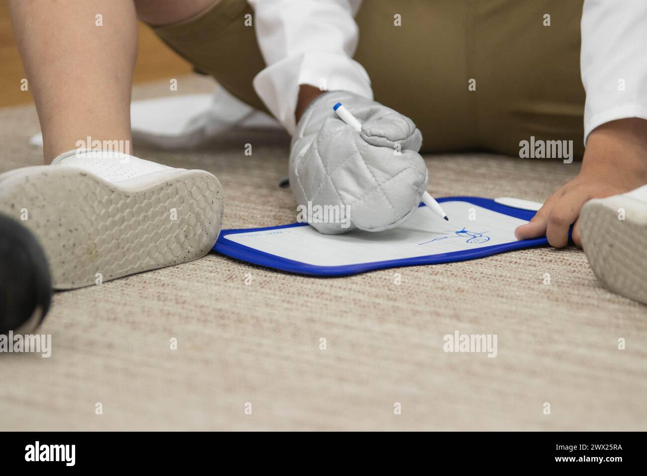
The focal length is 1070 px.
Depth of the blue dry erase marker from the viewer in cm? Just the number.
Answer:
85.0
